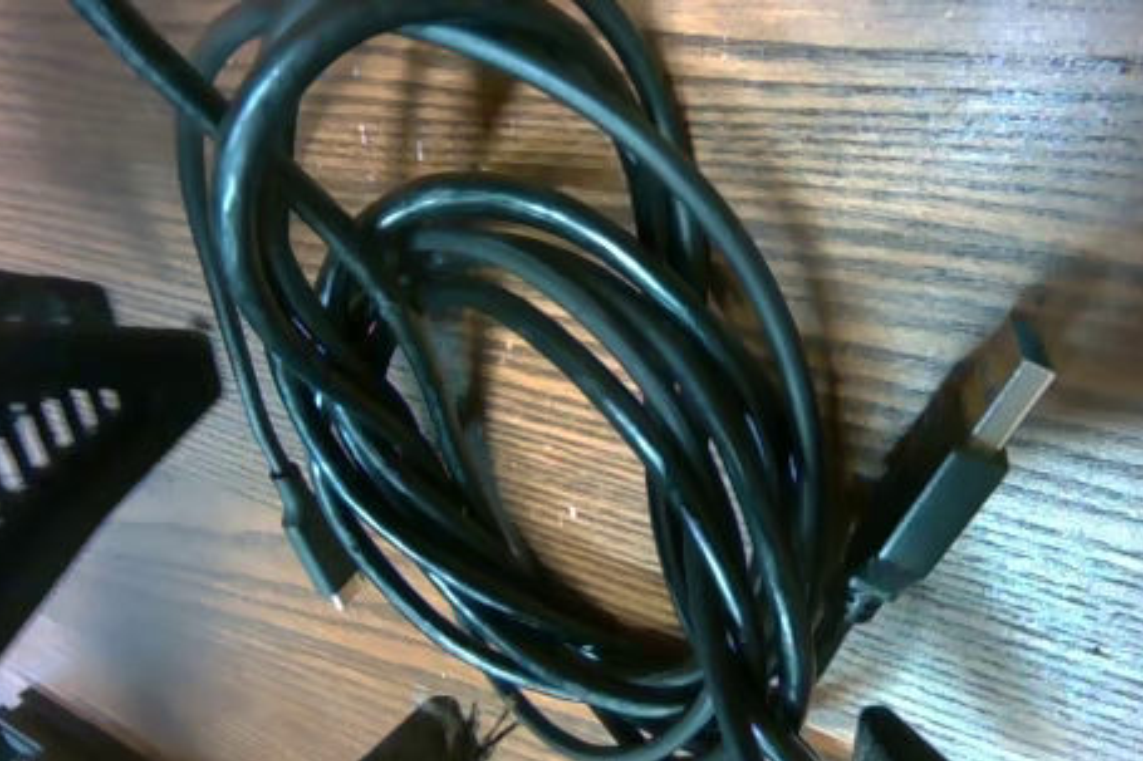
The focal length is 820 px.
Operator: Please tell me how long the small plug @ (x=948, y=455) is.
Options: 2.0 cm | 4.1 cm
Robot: 4.1 cm
